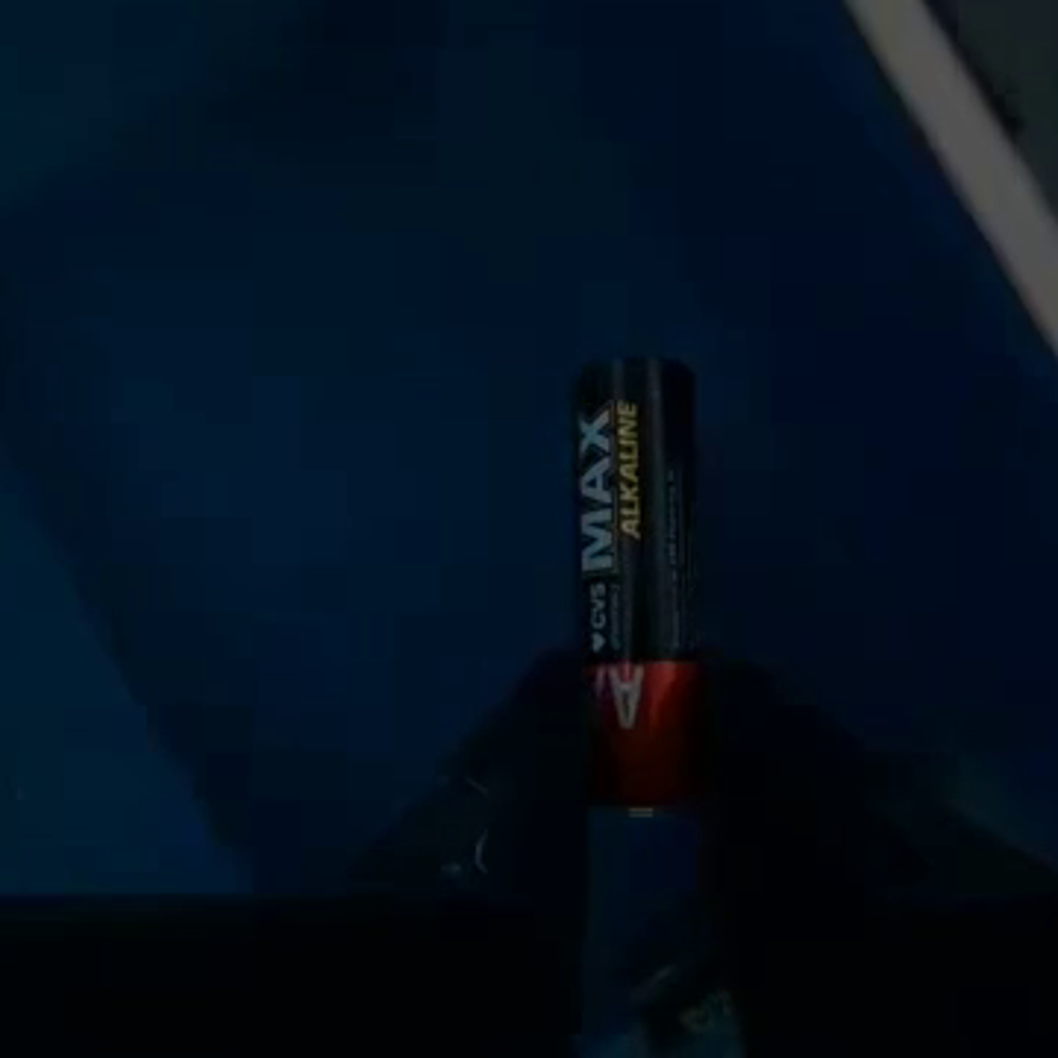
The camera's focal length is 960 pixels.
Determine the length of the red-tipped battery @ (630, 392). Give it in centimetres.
roughly 4.6cm
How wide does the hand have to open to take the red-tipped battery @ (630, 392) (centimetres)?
roughly 1.1cm
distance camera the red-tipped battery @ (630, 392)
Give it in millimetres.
roughly 101mm
